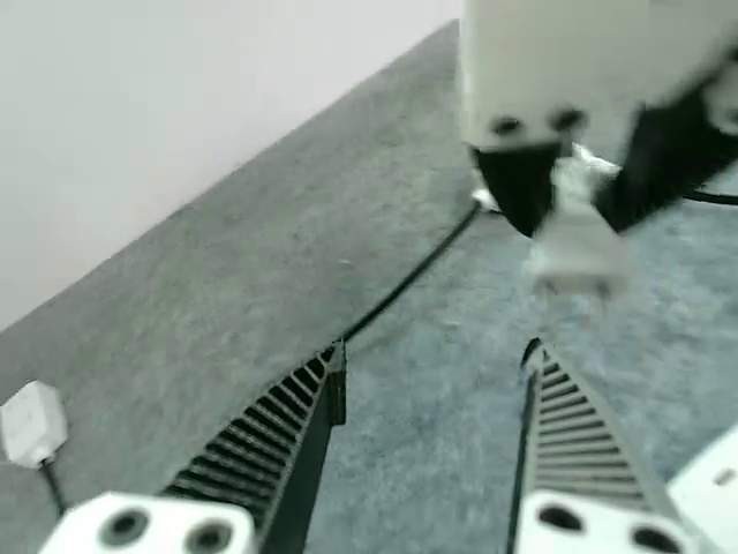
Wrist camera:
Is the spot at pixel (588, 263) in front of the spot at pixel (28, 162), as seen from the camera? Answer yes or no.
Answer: yes
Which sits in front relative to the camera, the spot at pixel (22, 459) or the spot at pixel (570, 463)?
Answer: spot at pixel (570, 463)
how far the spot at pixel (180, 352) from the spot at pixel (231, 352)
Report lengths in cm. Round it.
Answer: 4
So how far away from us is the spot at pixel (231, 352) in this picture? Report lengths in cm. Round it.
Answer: 30
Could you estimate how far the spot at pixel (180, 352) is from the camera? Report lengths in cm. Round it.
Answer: 32
